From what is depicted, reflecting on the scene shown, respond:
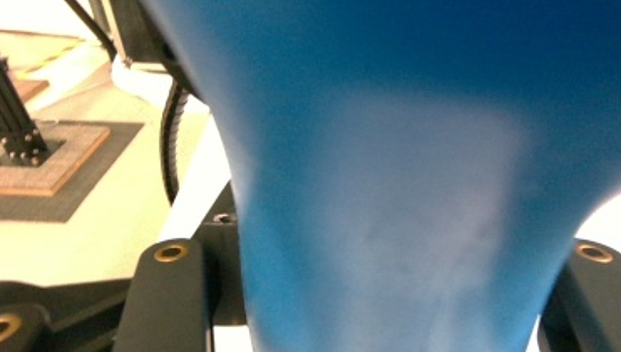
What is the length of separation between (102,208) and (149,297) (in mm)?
1356

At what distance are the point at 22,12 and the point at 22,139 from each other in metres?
1.745

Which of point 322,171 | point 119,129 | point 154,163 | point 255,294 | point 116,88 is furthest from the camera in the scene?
point 116,88

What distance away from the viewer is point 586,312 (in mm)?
59

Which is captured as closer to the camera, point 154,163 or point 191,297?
point 191,297

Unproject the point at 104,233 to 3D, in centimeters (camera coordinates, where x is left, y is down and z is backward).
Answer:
(63.7, 17.9, -115.2)

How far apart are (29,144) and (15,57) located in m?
1.305

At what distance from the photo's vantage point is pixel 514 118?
0.138 feet

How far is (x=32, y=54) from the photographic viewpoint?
2.336 m

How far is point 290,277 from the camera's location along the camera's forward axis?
0.218 feet

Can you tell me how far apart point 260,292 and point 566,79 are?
6.3cm

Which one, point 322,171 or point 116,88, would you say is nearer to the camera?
point 322,171

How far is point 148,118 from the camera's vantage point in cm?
171.5

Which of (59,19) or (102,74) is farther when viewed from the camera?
(59,19)

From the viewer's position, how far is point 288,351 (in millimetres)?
78

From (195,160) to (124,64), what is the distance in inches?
79.50

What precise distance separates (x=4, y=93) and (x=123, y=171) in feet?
1.524

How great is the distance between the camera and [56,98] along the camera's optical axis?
186.4cm

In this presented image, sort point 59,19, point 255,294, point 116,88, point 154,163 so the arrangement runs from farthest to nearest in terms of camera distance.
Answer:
point 59,19 > point 116,88 > point 154,163 > point 255,294

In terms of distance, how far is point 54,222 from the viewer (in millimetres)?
1189

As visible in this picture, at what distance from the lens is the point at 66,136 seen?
5.108 feet

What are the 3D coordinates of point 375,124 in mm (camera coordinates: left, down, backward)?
(-8, -6, -46)

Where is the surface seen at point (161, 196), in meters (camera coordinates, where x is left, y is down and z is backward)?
(0.517, 0.072, -1.288)
